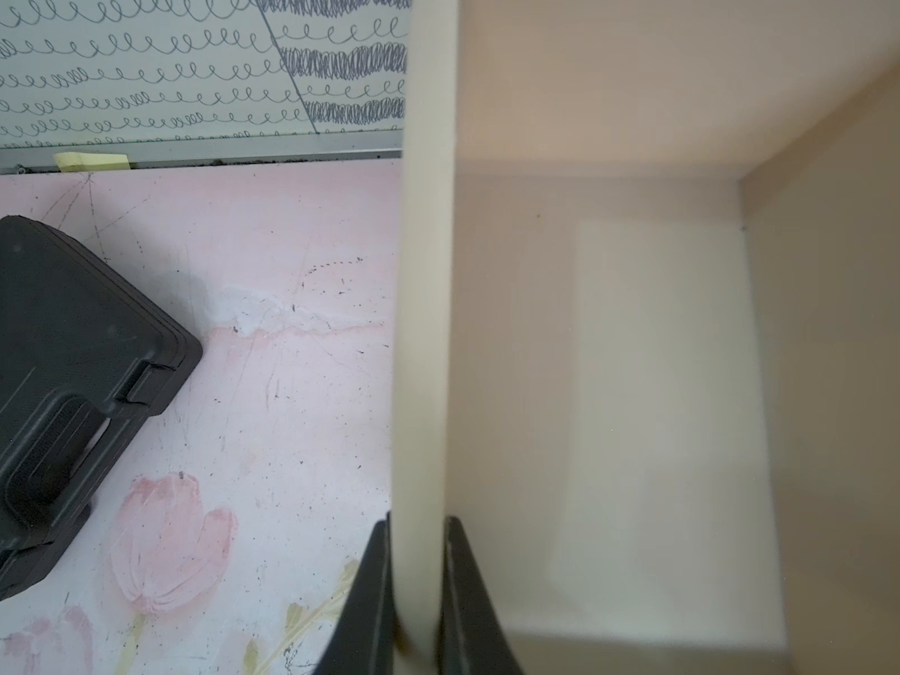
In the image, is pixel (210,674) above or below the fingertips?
Below
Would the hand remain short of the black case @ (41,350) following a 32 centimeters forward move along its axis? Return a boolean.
False
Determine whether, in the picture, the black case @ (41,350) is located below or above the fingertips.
Above
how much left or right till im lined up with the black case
Left by 28.7 centimeters
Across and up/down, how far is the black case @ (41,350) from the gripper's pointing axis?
Left by 28.7 centimeters, down by 5.7 centimeters
